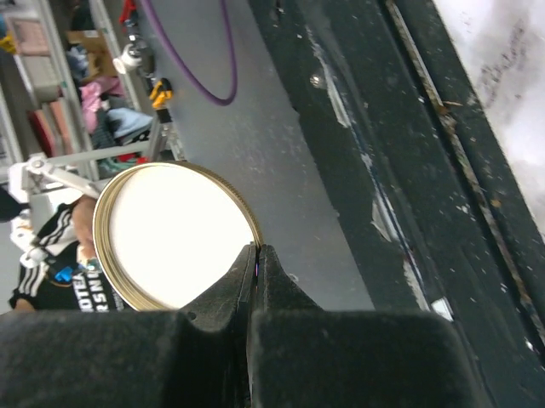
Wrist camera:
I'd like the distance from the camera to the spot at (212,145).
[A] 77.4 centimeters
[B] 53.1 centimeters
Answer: [B]
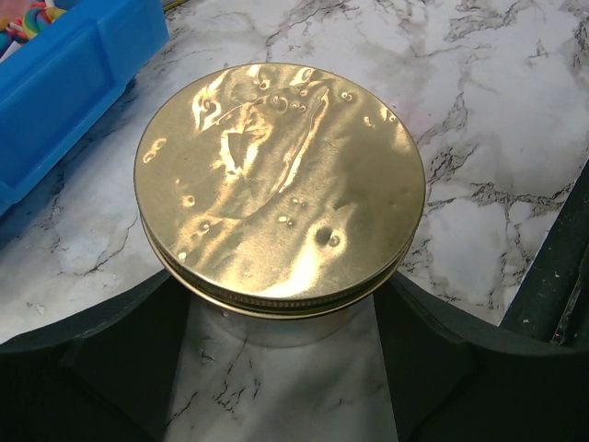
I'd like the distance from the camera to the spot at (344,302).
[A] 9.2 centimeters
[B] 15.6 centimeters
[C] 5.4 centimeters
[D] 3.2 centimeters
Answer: [A]
